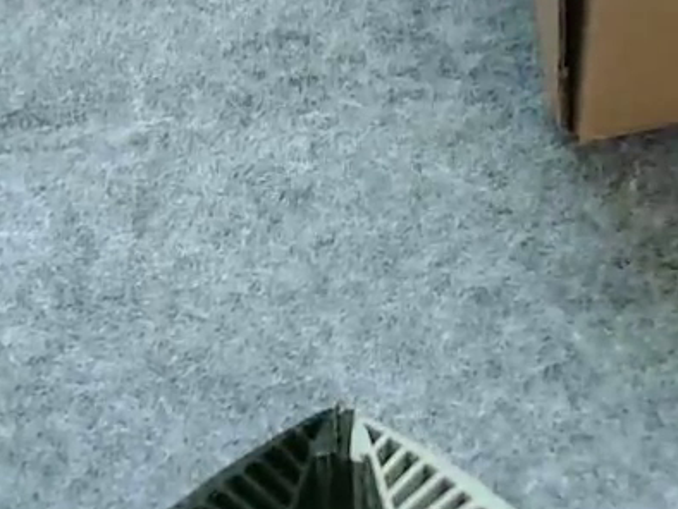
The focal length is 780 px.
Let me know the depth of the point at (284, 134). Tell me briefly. 16 cm.
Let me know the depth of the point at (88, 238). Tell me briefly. 16 cm.
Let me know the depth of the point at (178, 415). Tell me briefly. 14 cm.
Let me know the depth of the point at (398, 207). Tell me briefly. 15 cm.
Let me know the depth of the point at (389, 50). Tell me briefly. 16 cm.
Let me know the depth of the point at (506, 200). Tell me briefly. 14 cm.
